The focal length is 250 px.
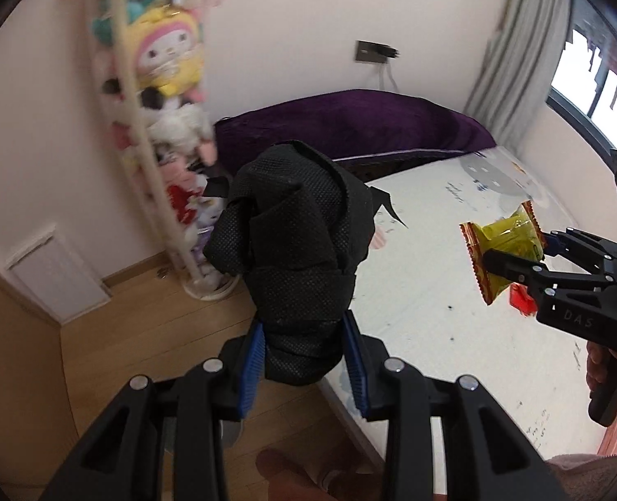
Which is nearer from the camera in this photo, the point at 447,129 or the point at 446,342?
the point at 446,342

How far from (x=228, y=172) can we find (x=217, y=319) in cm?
59.8

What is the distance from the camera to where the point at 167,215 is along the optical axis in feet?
1.925

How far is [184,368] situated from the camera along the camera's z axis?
80.9 cm

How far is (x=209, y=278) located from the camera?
0.899 meters

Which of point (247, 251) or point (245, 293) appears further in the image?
point (245, 293)

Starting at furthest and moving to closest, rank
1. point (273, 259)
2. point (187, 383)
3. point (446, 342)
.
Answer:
point (446, 342)
point (273, 259)
point (187, 383)

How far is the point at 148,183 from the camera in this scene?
1.658 feet

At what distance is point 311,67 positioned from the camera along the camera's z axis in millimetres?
697

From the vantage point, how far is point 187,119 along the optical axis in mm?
451

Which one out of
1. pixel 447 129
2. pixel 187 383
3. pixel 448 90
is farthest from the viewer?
pixel 448 90

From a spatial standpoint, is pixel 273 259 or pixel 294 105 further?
pixel 294 105

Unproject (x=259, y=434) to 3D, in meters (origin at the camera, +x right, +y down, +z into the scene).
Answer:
(-0.170, 0.646, 0.704)

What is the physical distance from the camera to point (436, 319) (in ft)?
1.636

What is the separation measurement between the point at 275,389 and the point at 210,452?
2.949 feet

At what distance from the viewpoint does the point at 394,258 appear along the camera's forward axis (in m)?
0.585

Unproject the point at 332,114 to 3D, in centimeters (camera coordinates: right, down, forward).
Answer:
(7.7, -42.2, 70.4)

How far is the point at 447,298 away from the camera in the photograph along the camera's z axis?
1.746 feet

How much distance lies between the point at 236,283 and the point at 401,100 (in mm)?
1034

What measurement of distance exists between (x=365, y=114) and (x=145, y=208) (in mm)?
739

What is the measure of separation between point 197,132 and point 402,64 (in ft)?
2.990

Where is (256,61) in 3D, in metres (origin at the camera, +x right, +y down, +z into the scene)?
(-0.154, -0.578, 0.597)

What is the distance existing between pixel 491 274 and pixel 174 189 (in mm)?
631
